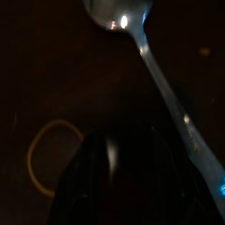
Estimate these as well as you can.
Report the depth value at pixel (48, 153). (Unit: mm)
Pixel (48, 153) sits about 112 mm away.
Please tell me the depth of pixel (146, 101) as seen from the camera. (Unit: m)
0.107 m or so.
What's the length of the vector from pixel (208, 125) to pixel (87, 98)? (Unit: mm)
Around 74 mm, point to point.
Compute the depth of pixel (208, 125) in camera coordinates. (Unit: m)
Around 0.107 m.
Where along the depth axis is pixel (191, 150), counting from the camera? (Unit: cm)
Pixel (191, 150) sits about 9.8 cm away.
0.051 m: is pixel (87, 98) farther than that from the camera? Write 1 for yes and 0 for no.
1
